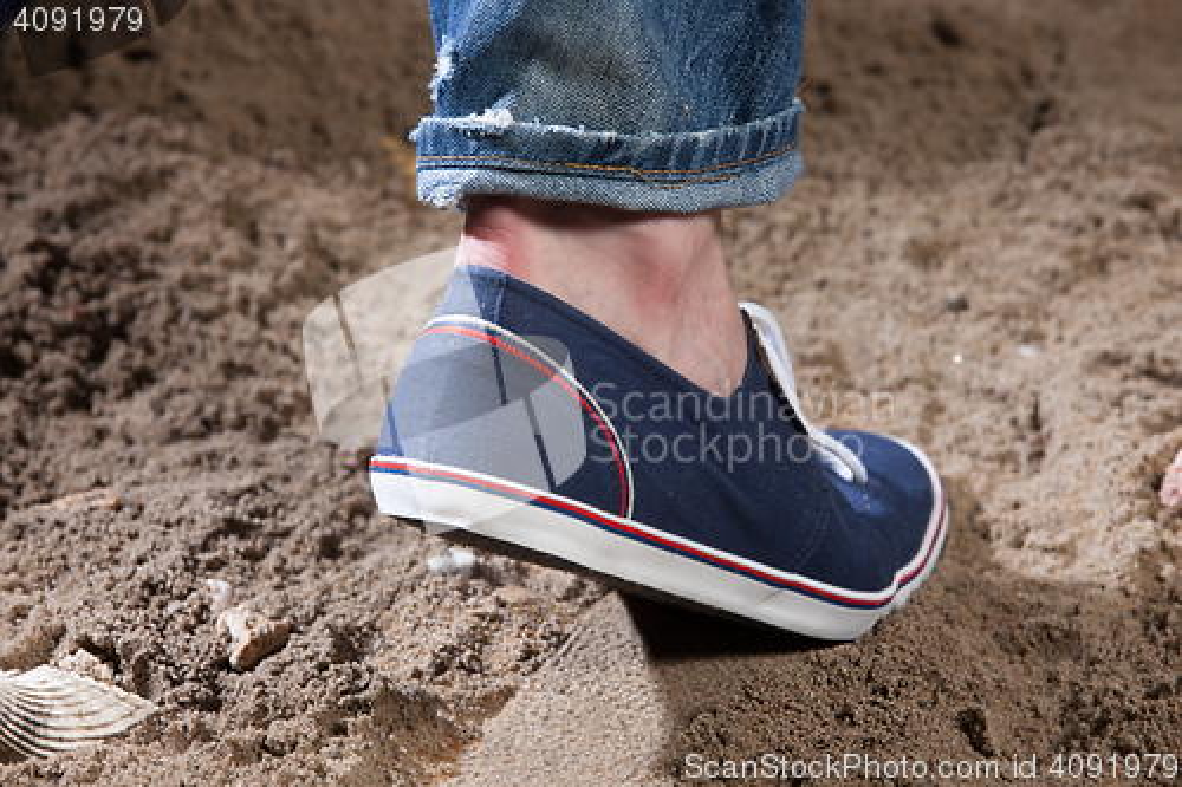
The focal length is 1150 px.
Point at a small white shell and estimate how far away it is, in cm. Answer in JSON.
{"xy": [251, 636], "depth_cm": 57.1}
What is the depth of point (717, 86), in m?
0.493
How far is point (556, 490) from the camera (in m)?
0.491
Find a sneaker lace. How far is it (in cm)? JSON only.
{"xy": [788, 386], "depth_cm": 60.7}
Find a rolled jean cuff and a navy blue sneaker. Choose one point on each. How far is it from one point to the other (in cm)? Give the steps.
Rolled jean cuff: pixel (611, 161), depth ≈ 47.9 cm
Navy blue sneaker: pixel (651, 466), depth ≈ 51.9 cm
Difference in the image plane ≈ 13.1 cm
Depth difference = 51.9 − 47.9 = 4.0 cm
Straight-line distance = √(difference in the image plane² + depth difference²) = √(13.1² + 4.0²) = 13.7 cm
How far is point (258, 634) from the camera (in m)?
0.573
